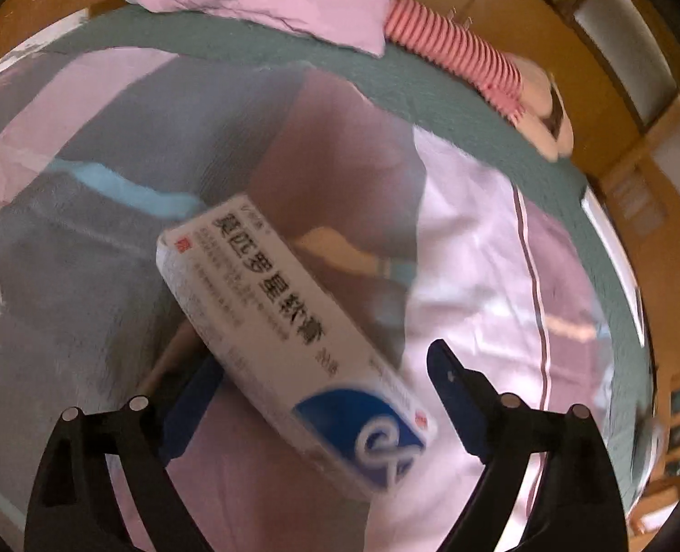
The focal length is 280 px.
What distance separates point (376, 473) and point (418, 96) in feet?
1.326

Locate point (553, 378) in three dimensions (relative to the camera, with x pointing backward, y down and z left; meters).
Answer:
(-0.173, 0.087, -0.180)

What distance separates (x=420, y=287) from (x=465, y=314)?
0.121ft

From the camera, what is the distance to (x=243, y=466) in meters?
0.084

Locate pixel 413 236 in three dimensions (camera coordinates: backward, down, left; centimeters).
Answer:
(-16.9, -2.5, -4.6)

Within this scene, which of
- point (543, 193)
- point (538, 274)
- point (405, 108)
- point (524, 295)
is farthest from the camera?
point (543, 193)

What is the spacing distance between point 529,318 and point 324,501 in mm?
198

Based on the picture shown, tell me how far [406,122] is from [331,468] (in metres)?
0.285

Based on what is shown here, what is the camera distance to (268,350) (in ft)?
0.253

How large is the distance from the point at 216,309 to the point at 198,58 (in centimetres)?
27.3

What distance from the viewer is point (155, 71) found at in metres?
0.162

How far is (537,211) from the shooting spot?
11.25 inches

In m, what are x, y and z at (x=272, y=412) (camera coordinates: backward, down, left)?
(-0.080, 0.044, 0.021)

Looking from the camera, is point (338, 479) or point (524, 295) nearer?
point (338, 479)

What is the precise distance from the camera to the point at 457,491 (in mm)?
107

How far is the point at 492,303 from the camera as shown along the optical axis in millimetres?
174

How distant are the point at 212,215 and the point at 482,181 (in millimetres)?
262

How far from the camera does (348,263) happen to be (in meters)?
0.141

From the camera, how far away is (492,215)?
8.89 inches

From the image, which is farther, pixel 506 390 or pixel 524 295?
pixel 524 295

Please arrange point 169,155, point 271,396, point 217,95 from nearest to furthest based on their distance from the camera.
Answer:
point 271,396 → point 169,155 → point 217,95

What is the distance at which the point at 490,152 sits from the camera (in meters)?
0.324

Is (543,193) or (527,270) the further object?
(543,193)
